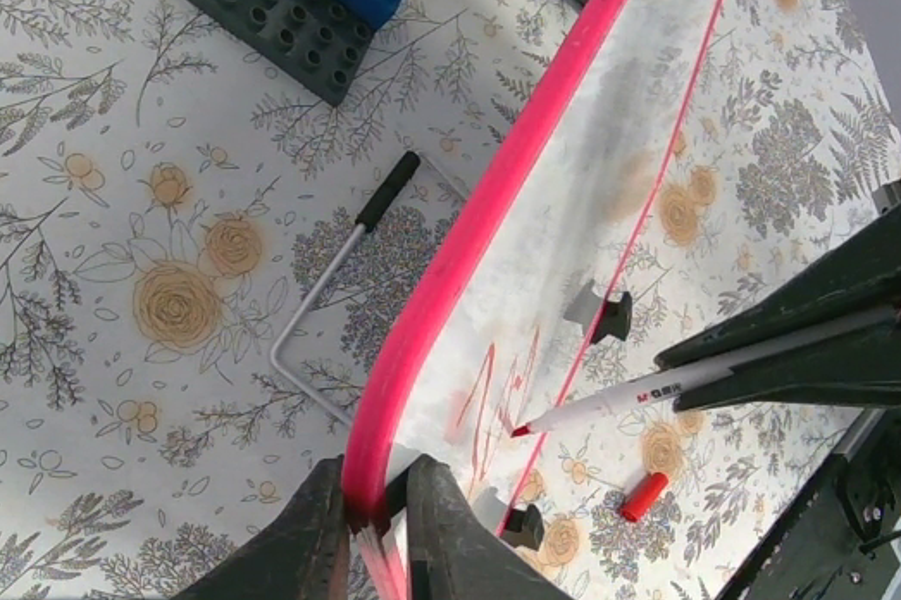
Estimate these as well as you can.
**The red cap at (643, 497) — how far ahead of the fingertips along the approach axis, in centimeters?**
The gripper's remaining advance to be level with the red cap at (643, 497) is 16.4 cm.

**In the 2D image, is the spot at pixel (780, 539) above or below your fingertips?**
The spot at pixel (780, 539) appears below the fingertips in the 2D image.

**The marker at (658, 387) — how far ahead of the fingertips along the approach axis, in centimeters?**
The gripper's remaining advance to be level with the marker at (658, 387) is 7.8 cm.

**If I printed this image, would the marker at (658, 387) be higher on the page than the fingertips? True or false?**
True.

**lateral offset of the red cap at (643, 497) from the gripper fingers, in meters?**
Seen from the wrist camera, the red cap at (643, 497) is offset from the fingertips by 0.157 m right.

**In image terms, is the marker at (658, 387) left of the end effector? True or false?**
false

